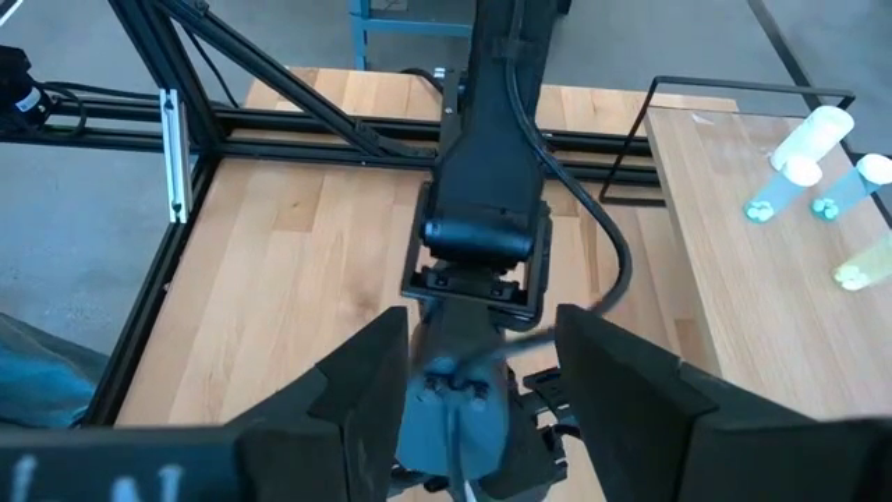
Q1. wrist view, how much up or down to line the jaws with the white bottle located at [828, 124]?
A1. Just 0.8 in up.

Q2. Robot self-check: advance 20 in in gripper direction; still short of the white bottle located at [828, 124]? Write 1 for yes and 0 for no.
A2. 0

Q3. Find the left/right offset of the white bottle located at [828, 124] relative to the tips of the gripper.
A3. 12.8 in to the right or so.

